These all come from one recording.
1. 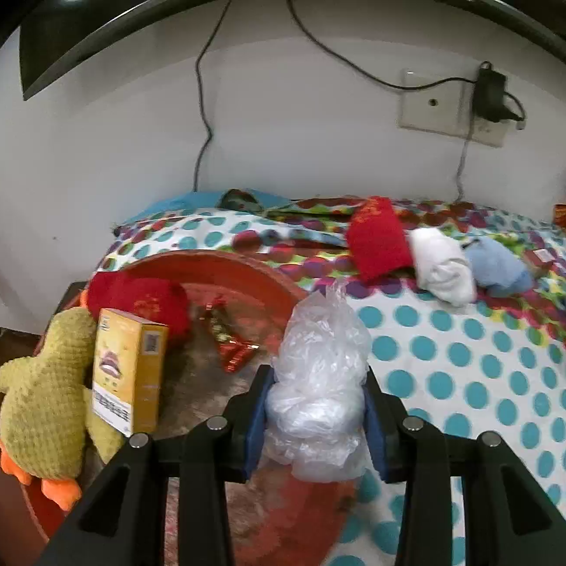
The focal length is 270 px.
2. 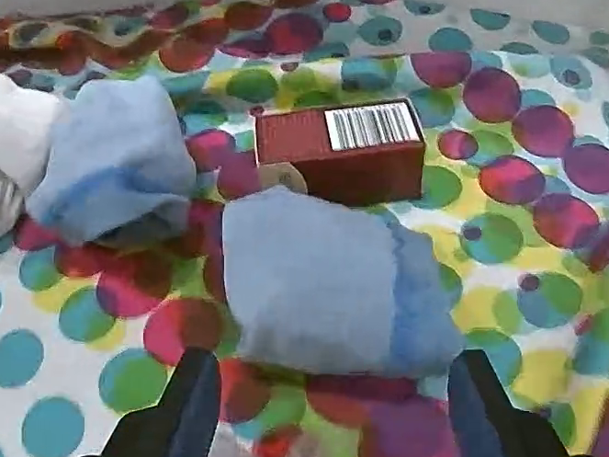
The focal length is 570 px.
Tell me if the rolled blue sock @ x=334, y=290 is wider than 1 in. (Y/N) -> Y.
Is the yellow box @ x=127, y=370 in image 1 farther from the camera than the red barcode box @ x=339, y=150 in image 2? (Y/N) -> N.
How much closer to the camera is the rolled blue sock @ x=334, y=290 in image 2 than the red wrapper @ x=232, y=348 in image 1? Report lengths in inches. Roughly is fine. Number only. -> 2
